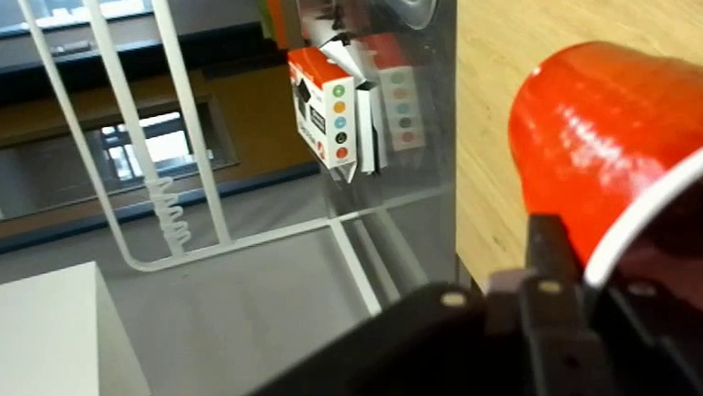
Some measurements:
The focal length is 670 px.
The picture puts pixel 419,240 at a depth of 106.5 cm.
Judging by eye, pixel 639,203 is 12.3 cm from the camera.
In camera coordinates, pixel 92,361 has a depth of 99.2 cm.
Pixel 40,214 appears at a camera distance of 271.1 cm.
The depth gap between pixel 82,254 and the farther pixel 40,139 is 99.3 cm.
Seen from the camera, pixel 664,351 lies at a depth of 9.8 cm.
